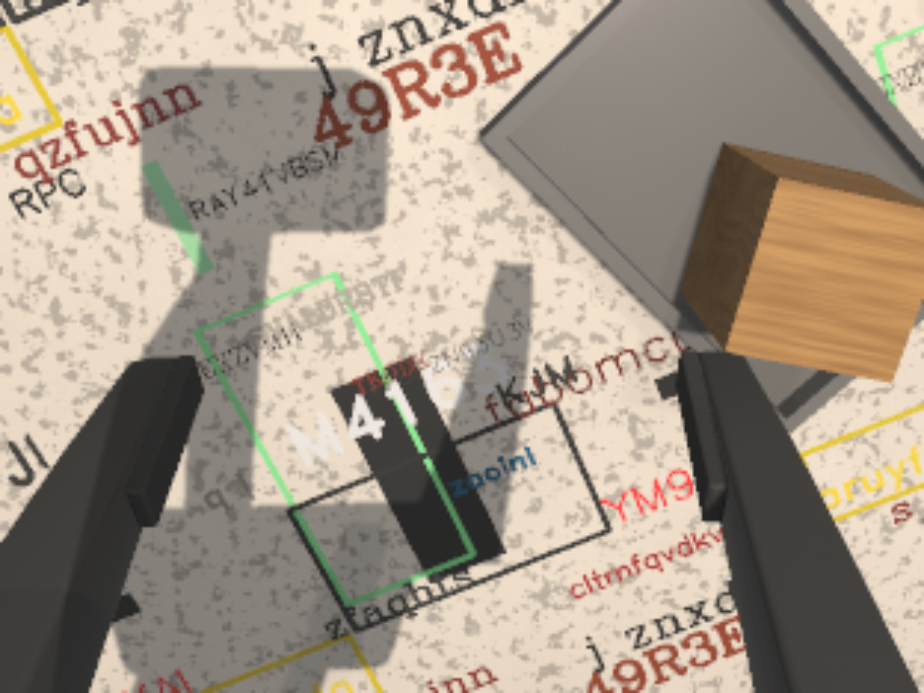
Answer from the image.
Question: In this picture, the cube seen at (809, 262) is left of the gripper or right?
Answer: Right.

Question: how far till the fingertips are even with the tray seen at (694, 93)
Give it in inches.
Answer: 4.9in.

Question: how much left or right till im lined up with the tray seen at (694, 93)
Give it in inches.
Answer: 2.3in right.

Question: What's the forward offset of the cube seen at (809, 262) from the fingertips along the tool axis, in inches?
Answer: 3.0in.

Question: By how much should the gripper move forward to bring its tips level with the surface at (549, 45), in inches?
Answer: 5.1in.

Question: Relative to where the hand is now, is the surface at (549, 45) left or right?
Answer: Right.

